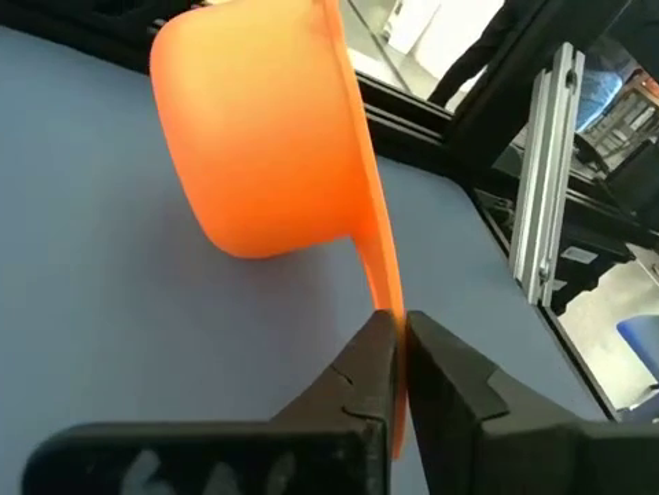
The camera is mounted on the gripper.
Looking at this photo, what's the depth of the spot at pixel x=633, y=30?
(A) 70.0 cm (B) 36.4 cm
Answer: (B) 36.4 cm
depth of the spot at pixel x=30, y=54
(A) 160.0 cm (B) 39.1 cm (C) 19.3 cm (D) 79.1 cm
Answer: (C) 19.3 cm
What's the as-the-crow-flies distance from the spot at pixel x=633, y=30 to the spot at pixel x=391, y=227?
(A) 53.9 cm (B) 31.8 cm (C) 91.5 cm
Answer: (B) 31.8 cm
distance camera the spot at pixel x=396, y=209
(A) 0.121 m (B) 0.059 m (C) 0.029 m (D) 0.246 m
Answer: (D) 0.246 m
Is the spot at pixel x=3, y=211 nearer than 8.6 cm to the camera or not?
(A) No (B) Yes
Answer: (A) No
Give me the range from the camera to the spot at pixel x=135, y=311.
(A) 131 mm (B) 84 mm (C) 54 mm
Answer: (A) 131 mm
